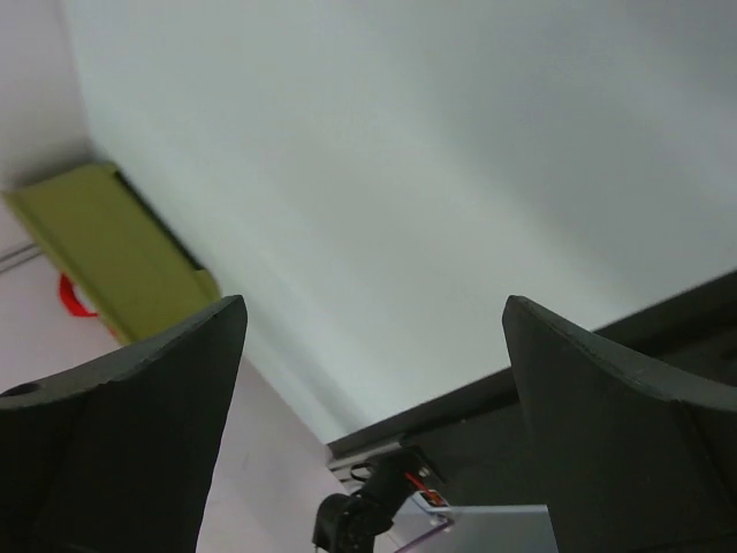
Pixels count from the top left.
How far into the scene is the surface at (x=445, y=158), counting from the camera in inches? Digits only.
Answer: 12.2
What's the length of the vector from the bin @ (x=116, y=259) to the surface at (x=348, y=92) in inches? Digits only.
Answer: 22.6
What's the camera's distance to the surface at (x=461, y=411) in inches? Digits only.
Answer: 18.3
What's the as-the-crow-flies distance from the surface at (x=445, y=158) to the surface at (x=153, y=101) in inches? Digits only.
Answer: 16.0
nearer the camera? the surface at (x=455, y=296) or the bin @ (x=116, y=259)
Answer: surface at (x=455, y=296)
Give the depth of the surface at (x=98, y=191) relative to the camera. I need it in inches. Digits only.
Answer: 30.0
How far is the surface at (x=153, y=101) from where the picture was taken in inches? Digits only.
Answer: 21.1
